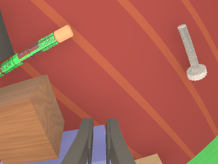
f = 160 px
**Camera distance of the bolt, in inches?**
approx. 4.8 inches

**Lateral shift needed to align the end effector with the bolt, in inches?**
3.2 inches to the right

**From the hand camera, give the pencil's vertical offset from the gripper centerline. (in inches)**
2.1 inches up

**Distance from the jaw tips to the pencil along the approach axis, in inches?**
approx. 0.3 inches

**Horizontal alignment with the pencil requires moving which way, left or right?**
left

